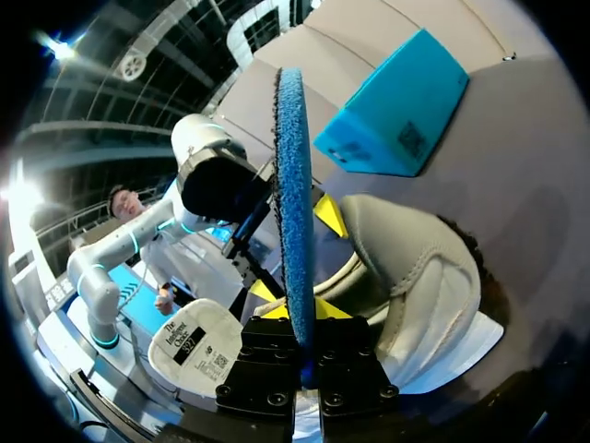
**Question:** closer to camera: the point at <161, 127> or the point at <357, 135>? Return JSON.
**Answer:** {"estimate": "point at <357, 135>"}

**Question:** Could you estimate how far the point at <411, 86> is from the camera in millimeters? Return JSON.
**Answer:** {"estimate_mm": 204}

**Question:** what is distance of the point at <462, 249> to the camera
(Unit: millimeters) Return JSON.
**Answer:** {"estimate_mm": 67}

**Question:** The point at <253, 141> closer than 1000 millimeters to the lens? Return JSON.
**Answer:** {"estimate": false}

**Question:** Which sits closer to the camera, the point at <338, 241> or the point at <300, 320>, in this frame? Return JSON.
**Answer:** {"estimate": "point at <300, 320>"}

